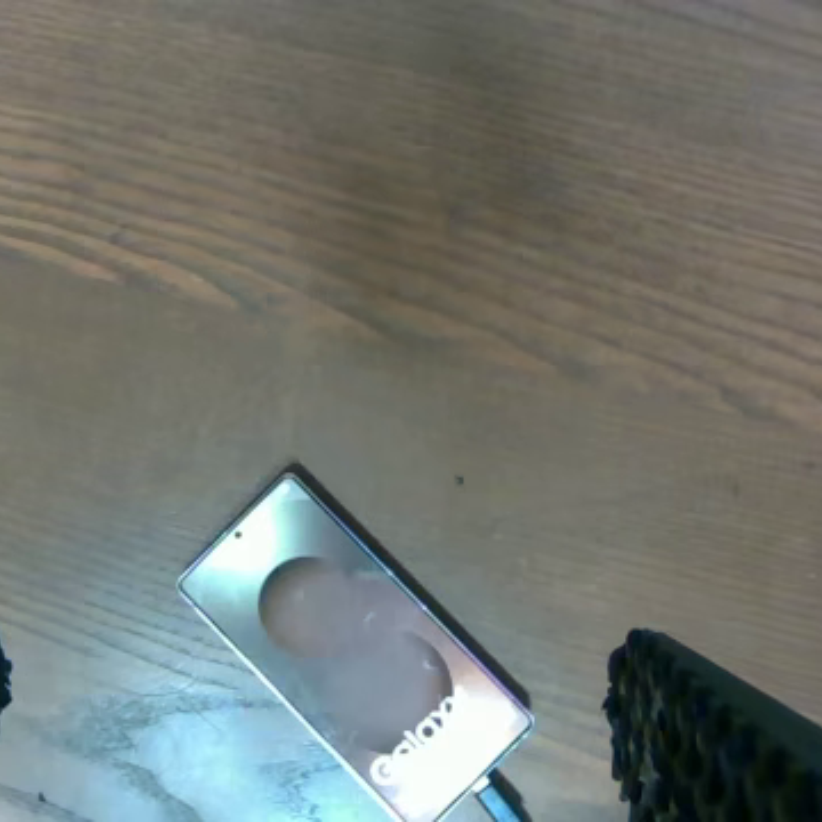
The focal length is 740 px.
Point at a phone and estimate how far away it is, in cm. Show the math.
Position in the image: (300, 594)
Edge pixels: (232, 520), (480, 780)
Apparent size = √((480 − 232)² + (780 − 520)²) = 359 px
Physical size ≈ 16.4 cm
Depth = focal length × physical size ÷ apparent size = 740 × 16.4 ÷ 359 = 33.8 cm
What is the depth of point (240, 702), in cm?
35.0
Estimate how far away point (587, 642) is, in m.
0.349
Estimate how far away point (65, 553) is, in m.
0.358
